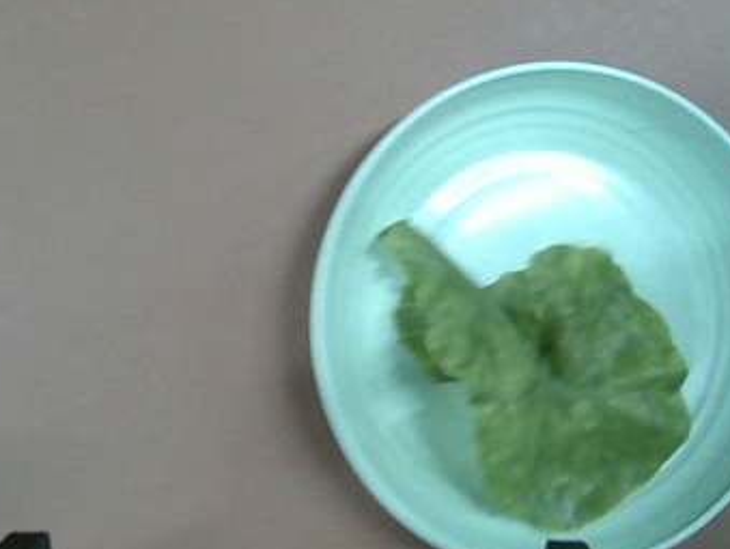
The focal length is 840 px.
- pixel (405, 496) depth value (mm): 314
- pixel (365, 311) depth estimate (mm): 325
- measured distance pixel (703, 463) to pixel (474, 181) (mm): 147
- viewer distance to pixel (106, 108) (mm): 317
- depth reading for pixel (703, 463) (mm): 340
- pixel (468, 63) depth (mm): 342
